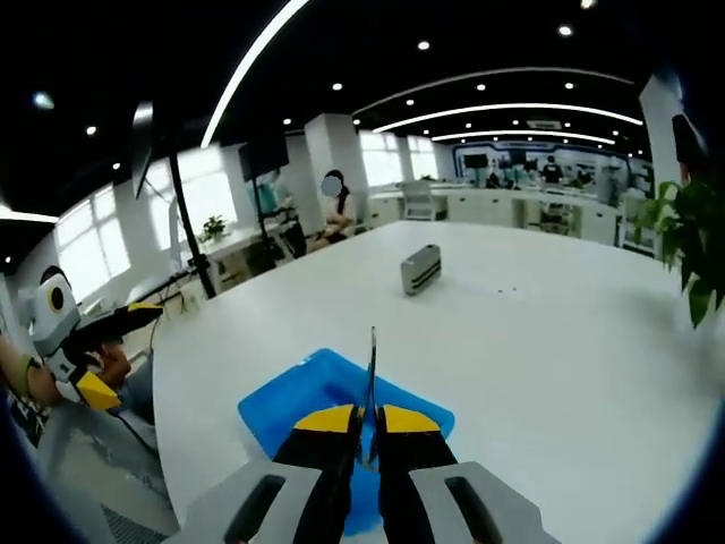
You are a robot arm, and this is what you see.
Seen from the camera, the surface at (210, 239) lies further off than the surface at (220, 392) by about 231.7 centimeters.
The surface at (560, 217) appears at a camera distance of 295.3 centimeters.
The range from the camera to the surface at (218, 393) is 27.4 centimeters.
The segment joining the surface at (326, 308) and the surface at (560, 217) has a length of 442.3 centimeters.
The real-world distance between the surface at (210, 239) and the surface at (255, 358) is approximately 301.0 centimeters.
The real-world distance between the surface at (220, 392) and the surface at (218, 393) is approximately 0.4 centimeters.
